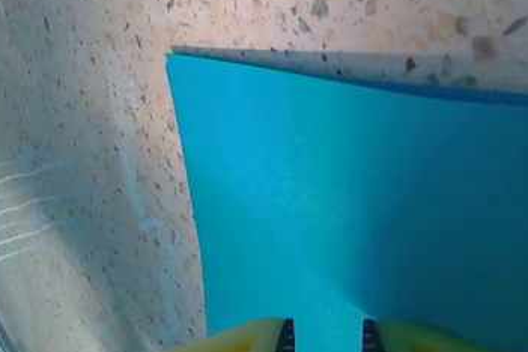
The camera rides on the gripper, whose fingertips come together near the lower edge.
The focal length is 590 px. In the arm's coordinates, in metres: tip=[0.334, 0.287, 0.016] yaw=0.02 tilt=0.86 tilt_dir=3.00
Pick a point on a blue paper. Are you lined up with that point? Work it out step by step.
Blue paper: at (354, 200)
Where the gripper would land if it went straight down: (365, 325)
Error right in the image ≈ -0.003 m
Error up in the image ≈ 0.023 m
Image right, in the arm's axes = (cos(yaw), sin(yaw)) = (cos(0.02), sin(0.02)) = (1.000, 0.020)
Image up, in the arm's axes = (-sin(yaw), cos(yaw)) = (-0.020, 1.000)
Move = error right · image right + error up · image up = -0.003 · (1.000, 0.020) + 0.023 · (-0.020, 1.000) = (-0.003, 0.023) m
Target = tip + move = (0.334, 0.287) + (-0.003, 0.023) = (0.331, 0.310) m
Distance to move = √((-0.003)² + 0.023²) = 0.023 m
Lined up (within 0.02 m)? 0.023 ≥ 0.02, so no
